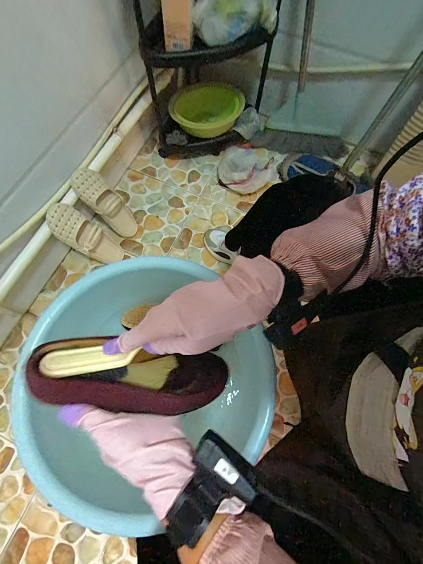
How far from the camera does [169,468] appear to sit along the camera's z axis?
266mm

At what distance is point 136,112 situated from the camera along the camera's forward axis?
770mm

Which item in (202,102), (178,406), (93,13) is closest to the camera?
(178,406)

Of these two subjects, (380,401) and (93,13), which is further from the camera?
(93,13)

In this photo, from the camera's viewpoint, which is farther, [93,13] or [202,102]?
[202,102]

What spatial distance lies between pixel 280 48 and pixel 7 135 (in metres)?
0.71

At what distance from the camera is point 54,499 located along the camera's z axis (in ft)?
1.26

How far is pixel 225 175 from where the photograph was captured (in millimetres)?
858

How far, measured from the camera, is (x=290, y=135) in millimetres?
854

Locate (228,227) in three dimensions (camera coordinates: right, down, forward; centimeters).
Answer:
(5.6, -17.9, 85.8)

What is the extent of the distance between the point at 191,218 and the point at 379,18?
62.2 cm

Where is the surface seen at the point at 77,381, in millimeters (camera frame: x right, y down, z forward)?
(-147, 109, 288)

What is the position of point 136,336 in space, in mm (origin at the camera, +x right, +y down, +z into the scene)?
(-84, 61, 292)

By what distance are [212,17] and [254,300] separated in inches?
24.38

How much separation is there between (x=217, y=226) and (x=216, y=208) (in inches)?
2.75

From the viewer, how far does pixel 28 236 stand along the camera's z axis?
66.0 centimetres

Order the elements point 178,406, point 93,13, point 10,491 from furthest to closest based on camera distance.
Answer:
1. point 10,491
2. point 93,13
3. point 178,406

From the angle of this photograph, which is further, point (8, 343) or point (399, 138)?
point (8, 343)

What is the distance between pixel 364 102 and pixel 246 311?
0.81 m

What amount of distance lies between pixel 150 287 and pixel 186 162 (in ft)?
1.88

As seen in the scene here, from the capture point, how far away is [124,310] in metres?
0.63

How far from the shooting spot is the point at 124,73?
2.160 feet

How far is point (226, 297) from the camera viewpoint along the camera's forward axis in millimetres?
278
